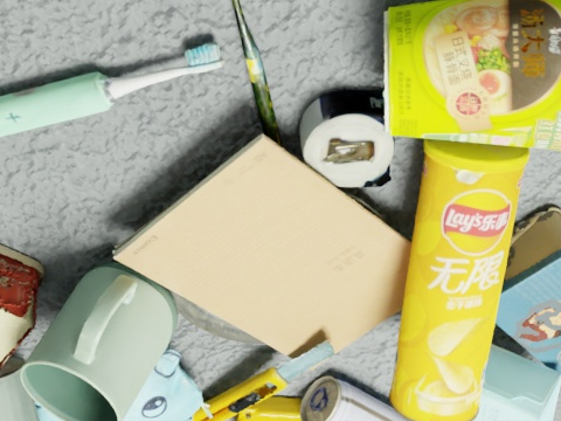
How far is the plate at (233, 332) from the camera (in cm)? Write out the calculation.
Endpoints: (194, 326), (383, 214)
Physical span: about 16.7 cm
Span in the image = sqrt((383 - 194)^2 + (326 - 214)^2) = 220 px
Focal length: about 1070 px
Depth = focal length * physical span / span in the image = 1070 * 16.7 / 220 = 81.2 cm
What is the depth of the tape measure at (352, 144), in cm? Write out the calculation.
Endpoints: (348, 88), (348, 188)
Physical span: about 6.9 cm
Span in the image = 188 - 88 = 100 px
Depth = focal length * physical span / span in the image = 1070 * 6.9 / 100 = 73.8 cm
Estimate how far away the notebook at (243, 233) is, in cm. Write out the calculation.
Endpoints: (186, 193), (375, 327)
Physical span: about 17.0 cm
Span in the image = sqrt((375 - 186)^2 + (327 - 193)^2) = 232 px
Depth = focal length * physical span / span in the image = 1070 * 17.0 / 232 = 78.4 cm
